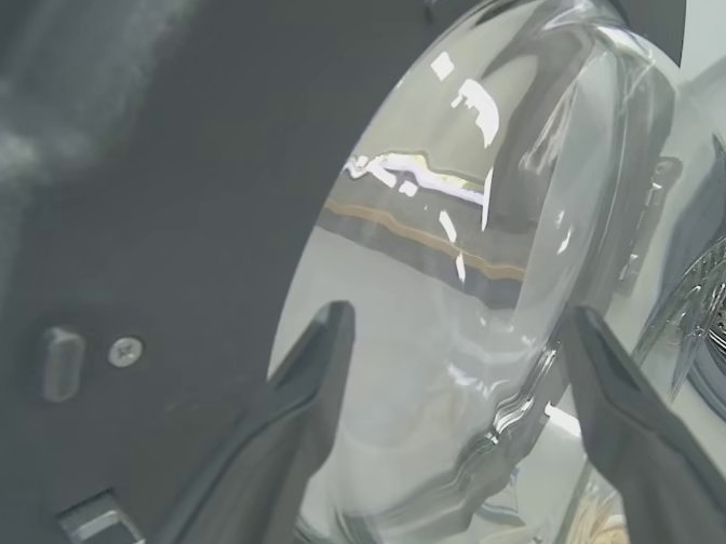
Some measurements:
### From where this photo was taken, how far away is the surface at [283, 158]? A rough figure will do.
13 cm

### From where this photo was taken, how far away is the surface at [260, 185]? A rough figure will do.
13 cm

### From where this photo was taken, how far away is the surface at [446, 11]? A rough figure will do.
15 cm

